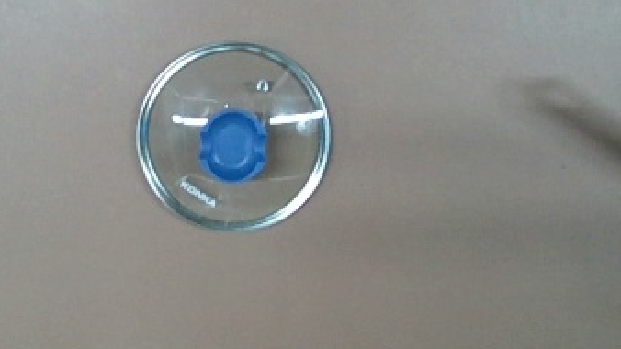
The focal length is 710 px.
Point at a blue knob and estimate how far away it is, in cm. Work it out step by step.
Location: (234, 135)
Edge pixels: (232, 111), (232, 182)
Apparent size = 182 - 111 = 71 px
Real size: about 6.0 cm
Depth = focal length * real size / apparent size = 710 * 6.0 / 71 = 60.0 cm
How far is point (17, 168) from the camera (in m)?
0.653
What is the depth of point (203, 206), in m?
0.657
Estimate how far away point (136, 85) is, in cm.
64.2
